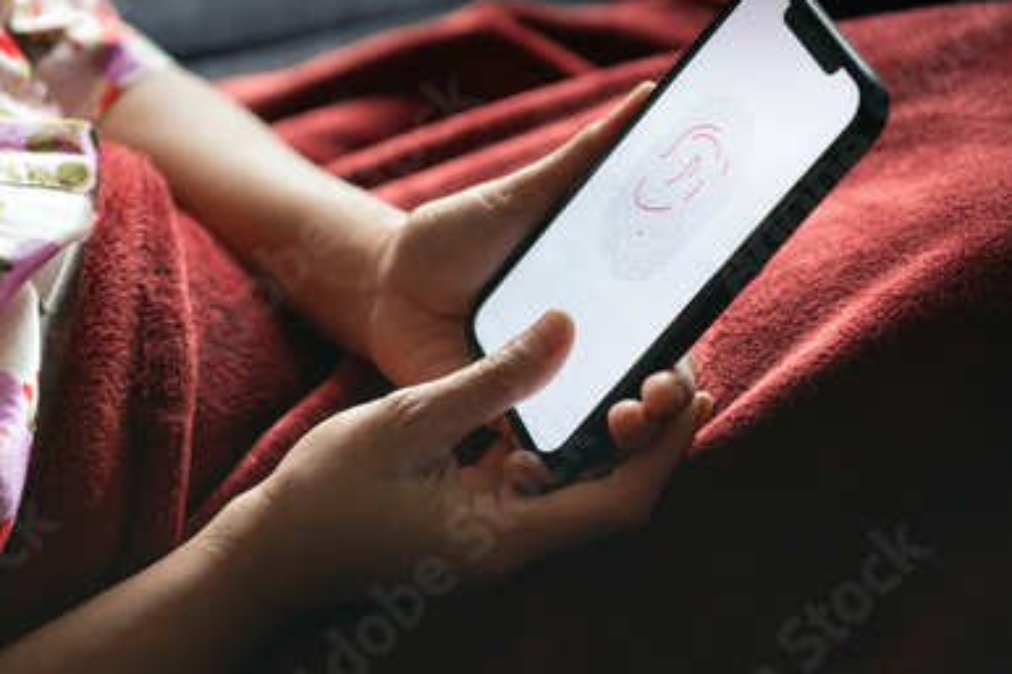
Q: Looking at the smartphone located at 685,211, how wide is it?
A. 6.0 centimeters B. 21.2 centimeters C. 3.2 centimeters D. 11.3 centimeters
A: A
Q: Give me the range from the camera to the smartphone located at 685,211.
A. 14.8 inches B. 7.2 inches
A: A
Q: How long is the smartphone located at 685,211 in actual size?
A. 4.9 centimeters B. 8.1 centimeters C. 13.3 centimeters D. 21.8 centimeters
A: C
